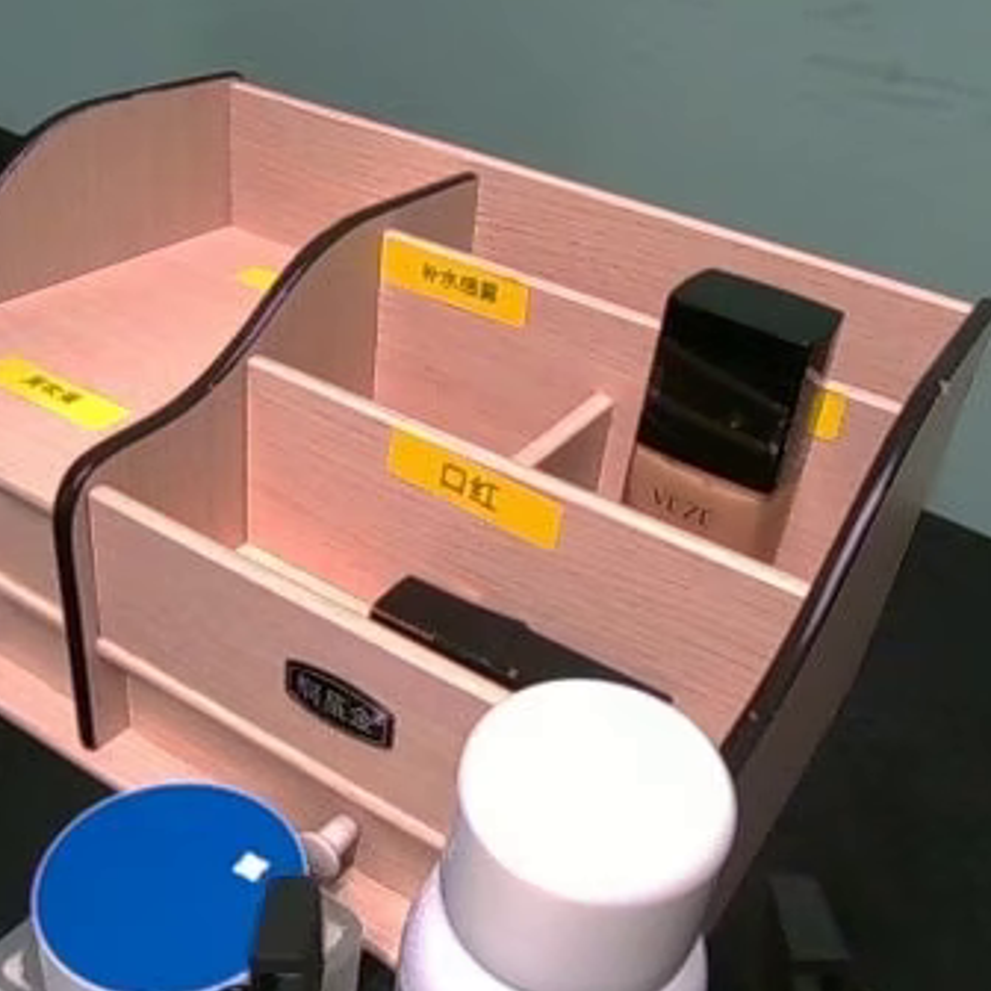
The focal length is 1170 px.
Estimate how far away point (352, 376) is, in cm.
35.5
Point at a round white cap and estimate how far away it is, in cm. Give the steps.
Pixel: (597, 806)
Edges: (460, 811), (715, 875)
Size in pixels = sqrt((715 - 460)^2 + (875 - 811)^2) = 263 px
Real size ≈ 3.0 cm
Distance from the camera = focal length * real size / size in pixels = 1170 * 3.0 / 263 = 13.3 cm
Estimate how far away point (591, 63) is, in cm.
51.3
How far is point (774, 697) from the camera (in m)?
0.229
